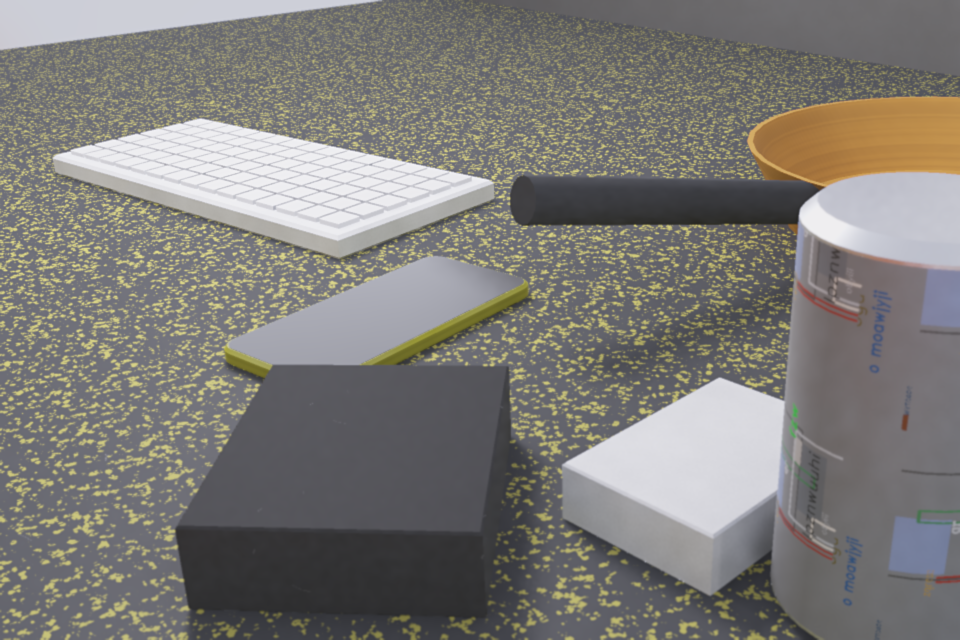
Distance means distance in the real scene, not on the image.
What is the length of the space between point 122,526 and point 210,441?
0.060 m

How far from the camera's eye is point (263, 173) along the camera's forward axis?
0.717m

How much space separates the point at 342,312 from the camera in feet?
1.720

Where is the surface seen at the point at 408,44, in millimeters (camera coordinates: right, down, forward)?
(-79, -306, 1240)

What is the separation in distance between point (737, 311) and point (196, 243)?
313 millimetres

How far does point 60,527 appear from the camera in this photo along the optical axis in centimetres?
38.2

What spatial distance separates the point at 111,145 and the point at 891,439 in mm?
658

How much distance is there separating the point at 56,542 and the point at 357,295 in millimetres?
207

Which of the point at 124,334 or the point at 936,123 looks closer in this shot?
the point at 124,334

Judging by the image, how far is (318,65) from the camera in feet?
3.757

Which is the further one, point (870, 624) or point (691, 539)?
point (691, 539)

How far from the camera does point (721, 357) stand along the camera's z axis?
48.4 centimetres

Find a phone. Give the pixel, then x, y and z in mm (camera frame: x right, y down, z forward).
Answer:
(381, 318), at (-46, -1, 516)

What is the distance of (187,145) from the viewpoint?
79.4cm

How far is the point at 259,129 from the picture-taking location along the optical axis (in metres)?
0.900

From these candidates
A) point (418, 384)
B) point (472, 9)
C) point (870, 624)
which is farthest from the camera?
point (472, 9)

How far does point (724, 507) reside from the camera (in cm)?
33.8

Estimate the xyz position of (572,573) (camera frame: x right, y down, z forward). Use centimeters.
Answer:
(2.9, 7.9, 34.7)
